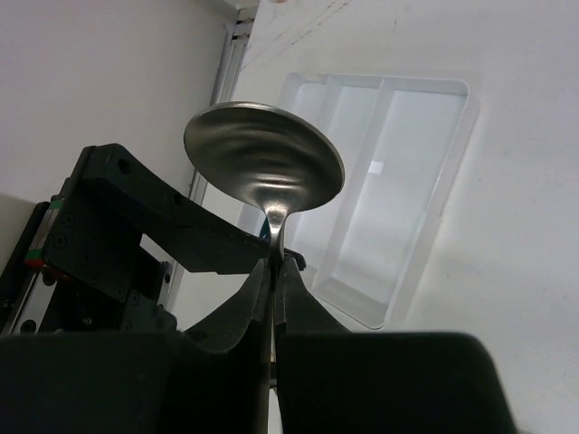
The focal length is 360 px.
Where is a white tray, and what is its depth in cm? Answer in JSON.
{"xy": [399, 130], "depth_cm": 41.5}
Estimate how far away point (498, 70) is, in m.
0.353
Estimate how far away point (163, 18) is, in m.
0.668
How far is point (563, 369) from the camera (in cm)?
29.4
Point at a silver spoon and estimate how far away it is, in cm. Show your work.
Position in the image: (254, 149)
Endpoints: (238, 198), (327, 140)
Size in pixels = sqrt((327 - 238)^2 + (198 - 140)^2) = 106 px
Real size: about 4.0 cm
Distance = focal length * real size / size in pixels = 360 * 4.0 / 106 = 13.6 cm
